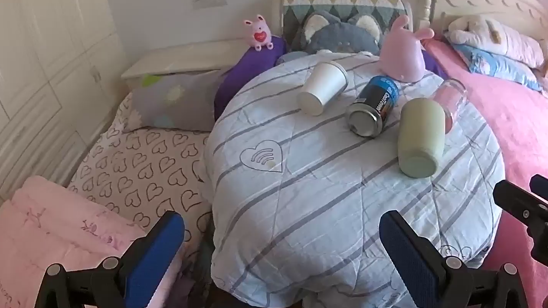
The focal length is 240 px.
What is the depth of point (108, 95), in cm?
150.8
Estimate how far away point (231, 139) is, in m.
0.373
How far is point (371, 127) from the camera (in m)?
0.333
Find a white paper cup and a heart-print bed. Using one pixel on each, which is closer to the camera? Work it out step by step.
White paper cup: pixel (323, 88), depth ≈ 37.8 cm
Heart-print bed: pixel (140, 169), depth ≈ 91.9 cm
Comparison: 37.8 < 91.9
Closer: white paper cup
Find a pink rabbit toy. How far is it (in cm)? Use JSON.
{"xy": [404, 56], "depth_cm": 43.1}
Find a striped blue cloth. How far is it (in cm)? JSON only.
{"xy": [324, 199], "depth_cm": 28.1}
